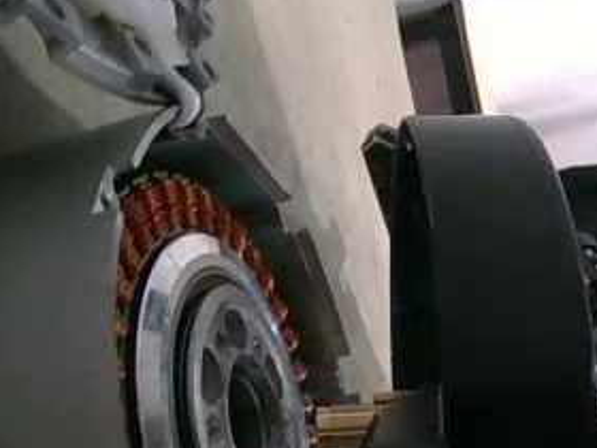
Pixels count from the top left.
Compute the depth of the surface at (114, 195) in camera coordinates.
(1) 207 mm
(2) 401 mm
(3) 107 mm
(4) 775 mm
3
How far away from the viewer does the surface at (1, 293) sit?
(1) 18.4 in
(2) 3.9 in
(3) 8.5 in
2
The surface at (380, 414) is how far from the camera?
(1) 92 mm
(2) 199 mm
1
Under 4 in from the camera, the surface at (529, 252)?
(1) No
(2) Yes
2
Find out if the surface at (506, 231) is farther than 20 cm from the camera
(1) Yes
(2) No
2
